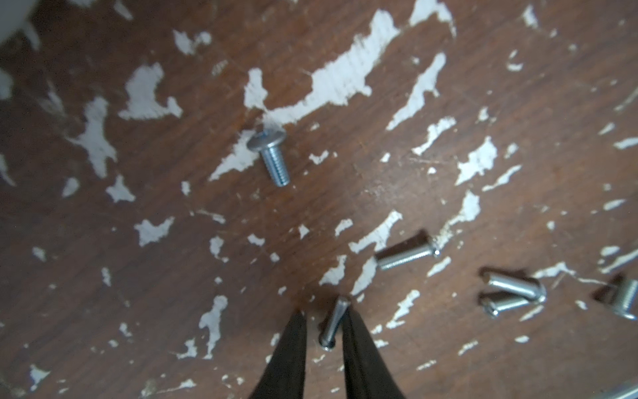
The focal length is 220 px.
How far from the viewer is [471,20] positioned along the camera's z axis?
62mm

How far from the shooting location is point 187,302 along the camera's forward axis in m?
0.088

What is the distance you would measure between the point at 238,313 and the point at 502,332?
0.124 m

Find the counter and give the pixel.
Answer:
(173, 276)

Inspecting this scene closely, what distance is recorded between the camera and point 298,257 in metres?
0.084

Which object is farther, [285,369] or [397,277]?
[397,277]

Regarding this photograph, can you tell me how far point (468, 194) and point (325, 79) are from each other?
0.204 feet

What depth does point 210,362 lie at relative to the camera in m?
0.100

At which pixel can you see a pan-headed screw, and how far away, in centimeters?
[269,155], 6.4 centimeters

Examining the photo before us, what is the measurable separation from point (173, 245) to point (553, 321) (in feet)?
0.561

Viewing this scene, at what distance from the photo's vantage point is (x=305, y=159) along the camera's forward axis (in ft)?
0.236

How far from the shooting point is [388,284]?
0.092 metres

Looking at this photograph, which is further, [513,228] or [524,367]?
[524,367]

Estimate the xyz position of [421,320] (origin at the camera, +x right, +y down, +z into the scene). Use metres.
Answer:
(0.045, 0.052, 0.100)

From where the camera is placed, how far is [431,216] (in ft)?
0.271

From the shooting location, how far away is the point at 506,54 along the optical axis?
0.066 meters

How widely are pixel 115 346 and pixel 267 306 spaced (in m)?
0.066

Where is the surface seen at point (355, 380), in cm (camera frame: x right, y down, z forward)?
(1.1, 5.6, 7.3)

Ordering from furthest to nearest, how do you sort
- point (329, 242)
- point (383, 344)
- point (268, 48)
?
point (383, 344) → point (329, 242) → point (268, 48)
